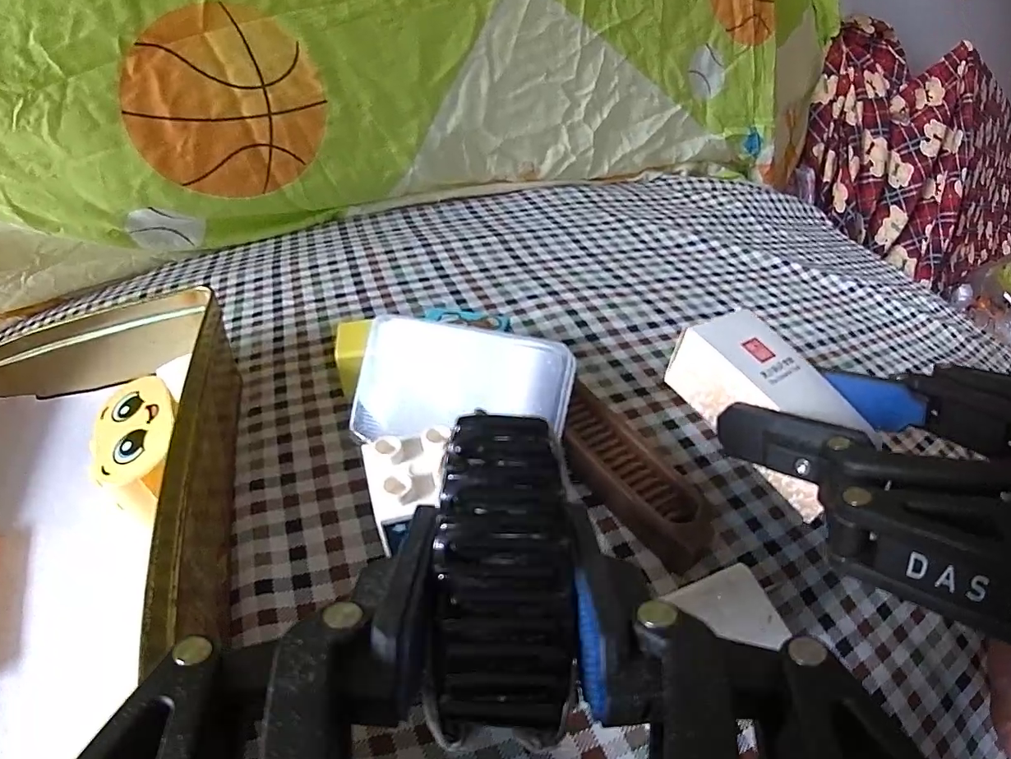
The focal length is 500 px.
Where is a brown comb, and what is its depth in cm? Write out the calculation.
Location: (638, 485)
Opposite edges: (605, 506), (656, 453)
Apparent size = √((656 - 605)² + (506 - 453)²) = 74 px
True size ≈ 2.7 cm
Depth = focal length · true size / apparent size = 500 · 2.7 / 74 = 18.2 cm
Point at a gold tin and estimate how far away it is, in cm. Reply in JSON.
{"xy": [190, 489], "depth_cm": 13.4}
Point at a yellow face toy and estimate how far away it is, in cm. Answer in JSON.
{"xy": [132, 440], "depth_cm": 14.8}
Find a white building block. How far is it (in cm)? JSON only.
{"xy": [403, 481], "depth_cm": 13.9}
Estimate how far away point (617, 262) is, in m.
0.346
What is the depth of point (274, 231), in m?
0.371
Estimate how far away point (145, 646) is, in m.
0.081
